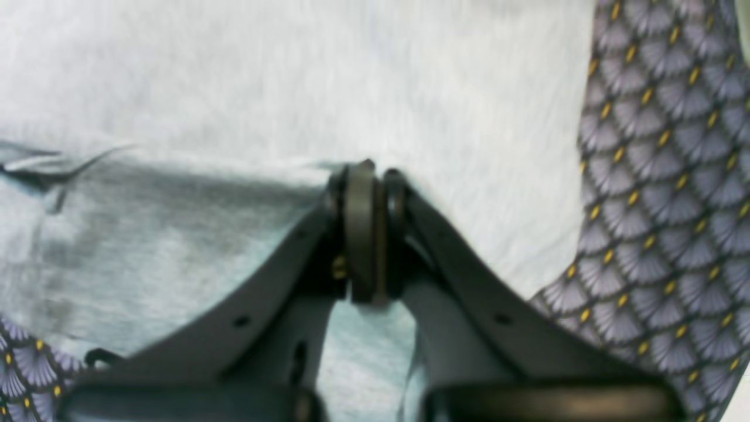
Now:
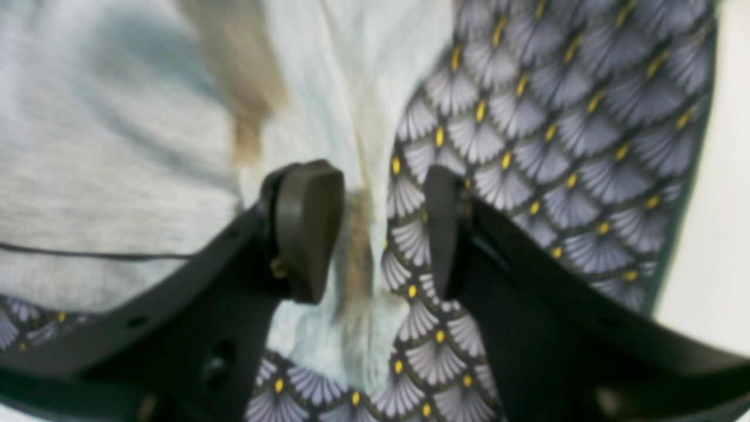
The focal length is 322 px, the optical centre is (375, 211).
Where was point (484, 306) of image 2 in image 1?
on the gripper
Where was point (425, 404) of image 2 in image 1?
out of view
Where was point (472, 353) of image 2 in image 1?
out of view
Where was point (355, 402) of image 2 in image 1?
out of view
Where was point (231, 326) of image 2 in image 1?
on the gripper
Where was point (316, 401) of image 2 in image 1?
out of view
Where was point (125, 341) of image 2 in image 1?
on the gripper
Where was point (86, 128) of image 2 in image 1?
hidden
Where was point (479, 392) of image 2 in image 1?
out of view
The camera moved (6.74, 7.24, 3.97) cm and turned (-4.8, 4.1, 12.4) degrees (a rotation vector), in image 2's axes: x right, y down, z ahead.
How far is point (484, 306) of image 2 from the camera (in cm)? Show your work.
In image 1: it moves with the camera, so can't triangulate
Depth ≈ 8.2 cm
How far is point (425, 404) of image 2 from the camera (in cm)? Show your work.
In image 1: out of view, so can't triangulate
Depth ≈ 17.6 cm
